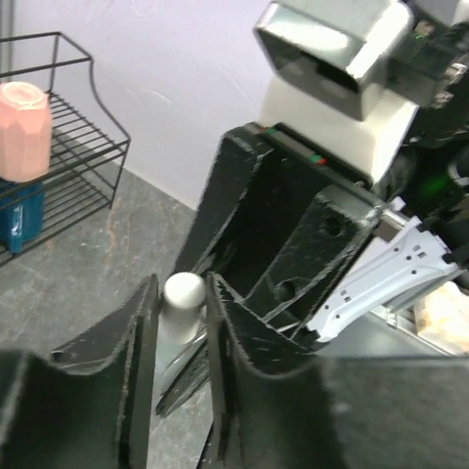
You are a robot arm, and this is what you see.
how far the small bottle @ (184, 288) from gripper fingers approx. 10 millimetres
